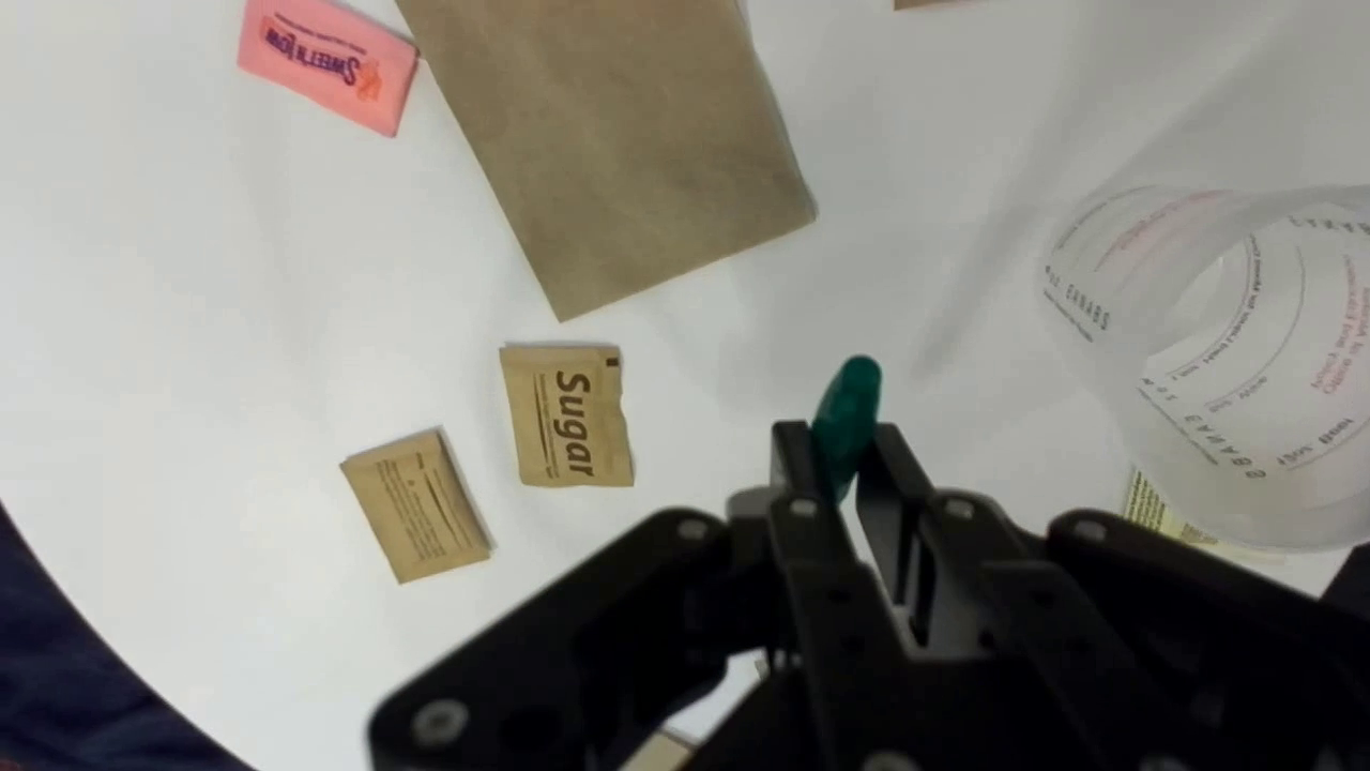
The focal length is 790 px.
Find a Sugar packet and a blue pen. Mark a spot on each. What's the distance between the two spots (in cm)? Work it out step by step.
Sugar packet: pixel (567, 414), depth ≈ 31.8 cm
Blue pen: pixel (853, 389), depth ≈ 16.0 cm
Gap in the image plane ≈ 8.4 cm
Depth gap = 31.8 − 16.0 = 15.8 cm
Straight-line distance = √(gap in the image plane² + depth gap²) = √(8.4² + 15.8²) = 17.9 cm
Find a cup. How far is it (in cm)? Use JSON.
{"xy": [1117, 353], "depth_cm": 21.0}
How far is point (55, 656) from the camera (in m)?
0.662
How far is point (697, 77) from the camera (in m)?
0.273
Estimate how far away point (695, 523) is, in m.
0.120
